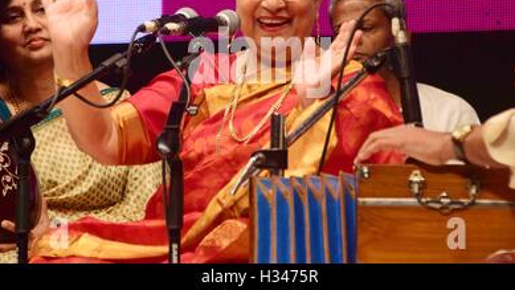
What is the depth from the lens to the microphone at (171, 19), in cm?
570.4
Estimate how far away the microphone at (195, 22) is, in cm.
577.8
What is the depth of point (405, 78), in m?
5.694
